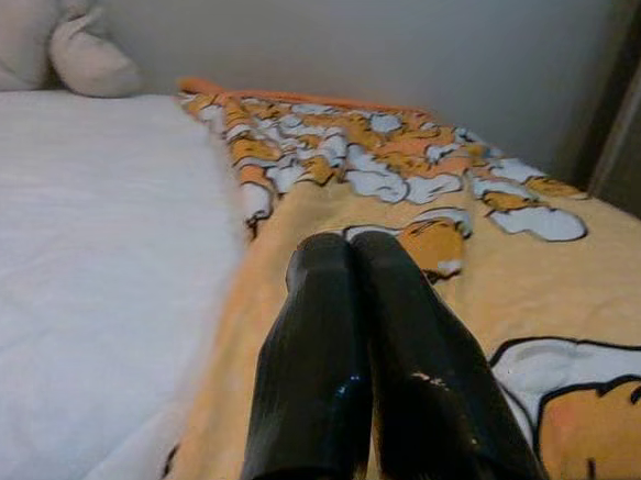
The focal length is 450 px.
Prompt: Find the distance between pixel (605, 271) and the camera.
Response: Looking through the camera, pixel (605, 271) is about 50.2 centimetres away.

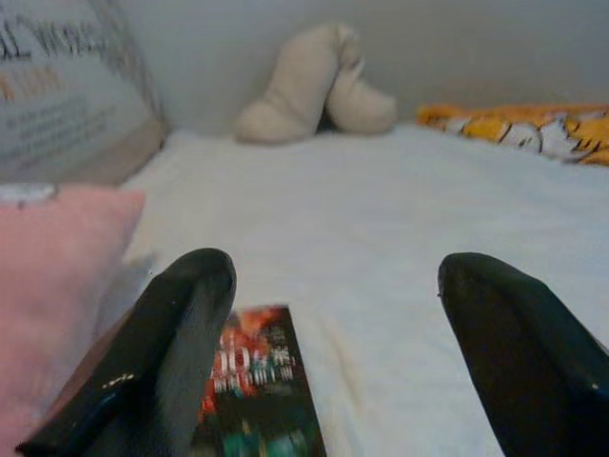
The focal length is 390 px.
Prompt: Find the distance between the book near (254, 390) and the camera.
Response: Looking through the camera, the book near (254, 390) is about 27.4 centimetres away.

